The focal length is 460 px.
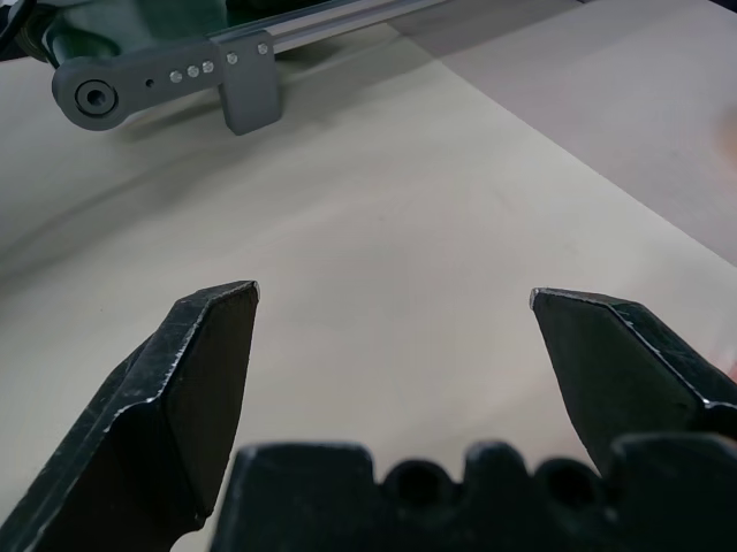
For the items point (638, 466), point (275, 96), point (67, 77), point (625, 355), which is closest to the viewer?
point (638, 466)

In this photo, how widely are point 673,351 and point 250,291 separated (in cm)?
7.6

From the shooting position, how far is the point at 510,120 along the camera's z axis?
0.36m

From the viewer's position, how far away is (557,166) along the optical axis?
322 millimetres

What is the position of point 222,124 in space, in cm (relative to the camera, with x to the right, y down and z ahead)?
(-10.8, -11.7, 34.8)

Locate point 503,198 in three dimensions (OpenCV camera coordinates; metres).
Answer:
(0.093, -0.051, 0.299)

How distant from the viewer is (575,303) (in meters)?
0.09

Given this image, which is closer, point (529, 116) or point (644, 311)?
point (644, 311)

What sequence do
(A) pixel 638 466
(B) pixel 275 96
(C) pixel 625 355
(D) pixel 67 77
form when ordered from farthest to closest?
(B) pixel 275 96, (D) pixel 67 77, (C) pixel 625 355, (A) pixel 638 466

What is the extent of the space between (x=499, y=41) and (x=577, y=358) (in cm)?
43.8

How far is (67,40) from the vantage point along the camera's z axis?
28.9cm

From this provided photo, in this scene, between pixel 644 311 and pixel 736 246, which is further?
pixel 736 246

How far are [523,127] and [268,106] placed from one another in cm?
19.8

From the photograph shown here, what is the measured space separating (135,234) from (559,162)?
0.29 meters

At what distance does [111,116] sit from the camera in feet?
0.91

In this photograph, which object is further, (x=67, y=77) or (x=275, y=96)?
(x=275, y=96)

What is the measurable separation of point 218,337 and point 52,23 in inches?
13.01

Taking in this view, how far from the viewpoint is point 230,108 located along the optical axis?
1.087 feet

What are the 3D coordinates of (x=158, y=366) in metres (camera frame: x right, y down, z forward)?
(-0.028, 0.013, 0.062)

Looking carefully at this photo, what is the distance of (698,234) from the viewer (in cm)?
27.8

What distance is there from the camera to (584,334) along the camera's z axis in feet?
0.27

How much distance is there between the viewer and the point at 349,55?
0.41 meters

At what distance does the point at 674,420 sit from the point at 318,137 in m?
0.31
